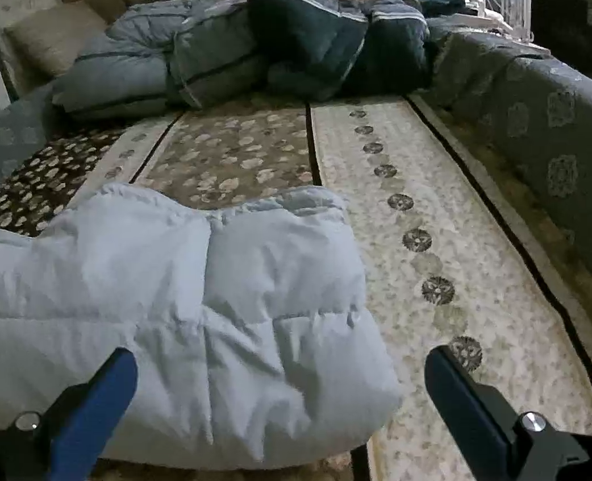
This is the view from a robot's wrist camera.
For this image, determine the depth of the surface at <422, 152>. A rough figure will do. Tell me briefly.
Estimated at 696 mm.
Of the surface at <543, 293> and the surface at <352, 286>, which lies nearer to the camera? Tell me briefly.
The surface at <352, 286> sits closer.
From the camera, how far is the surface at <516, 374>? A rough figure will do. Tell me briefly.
Maybe 307 mm.
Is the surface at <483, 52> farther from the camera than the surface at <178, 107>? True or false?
false
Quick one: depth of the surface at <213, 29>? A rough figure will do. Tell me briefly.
Estimated at 999 mm.
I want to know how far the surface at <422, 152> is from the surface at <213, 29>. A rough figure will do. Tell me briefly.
Roughly 814 mm in a straight line.
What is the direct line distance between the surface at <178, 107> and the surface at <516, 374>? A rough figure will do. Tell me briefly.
My estimate is 1205 mm.
